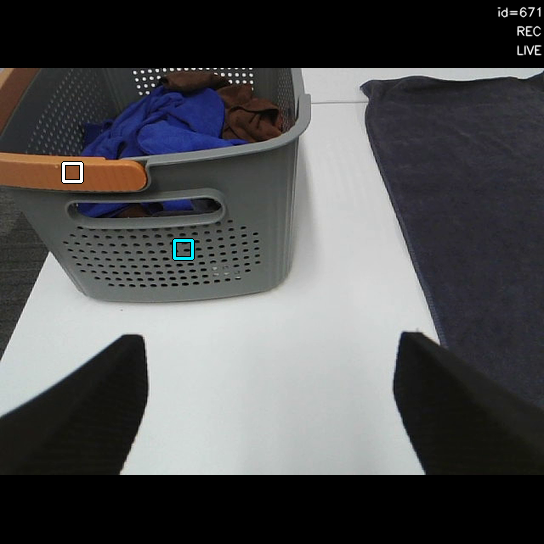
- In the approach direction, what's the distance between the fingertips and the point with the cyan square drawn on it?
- approximately 24.4 cm
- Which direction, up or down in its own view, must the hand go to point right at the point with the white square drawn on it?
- up
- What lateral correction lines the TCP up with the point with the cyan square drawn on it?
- 7.3 cm left
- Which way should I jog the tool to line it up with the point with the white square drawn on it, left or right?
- left
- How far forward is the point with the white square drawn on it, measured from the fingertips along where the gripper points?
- approximately 19.0 cm
